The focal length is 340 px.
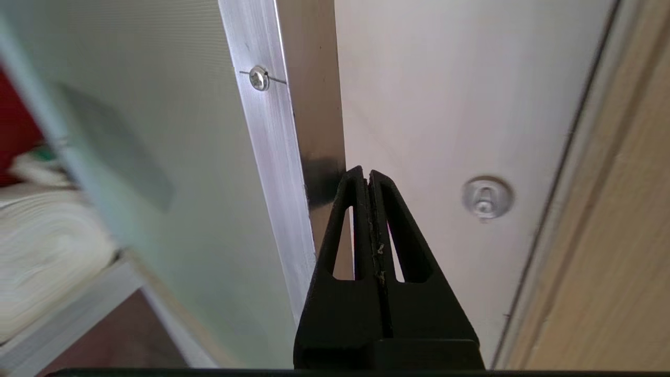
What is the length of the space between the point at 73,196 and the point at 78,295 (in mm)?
176

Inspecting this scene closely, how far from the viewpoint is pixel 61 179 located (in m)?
0.576

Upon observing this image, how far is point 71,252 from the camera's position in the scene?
607 mm

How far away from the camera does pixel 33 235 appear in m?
0.556

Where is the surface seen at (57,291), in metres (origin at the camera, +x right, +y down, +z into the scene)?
(-0.491, 0.180, 0.594)

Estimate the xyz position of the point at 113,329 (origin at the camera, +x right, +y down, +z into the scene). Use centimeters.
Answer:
(-44.5, 27.8, 67.3)

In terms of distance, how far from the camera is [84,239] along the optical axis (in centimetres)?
61.9

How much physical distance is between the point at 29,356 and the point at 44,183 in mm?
282

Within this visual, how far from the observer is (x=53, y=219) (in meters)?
0.570

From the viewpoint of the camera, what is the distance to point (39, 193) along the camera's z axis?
544mm

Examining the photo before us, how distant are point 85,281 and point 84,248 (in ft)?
0.201

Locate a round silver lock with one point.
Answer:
[487,198]

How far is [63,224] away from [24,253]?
2.57 inches

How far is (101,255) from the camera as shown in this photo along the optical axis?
2.123ft

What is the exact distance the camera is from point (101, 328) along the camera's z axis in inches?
25.57
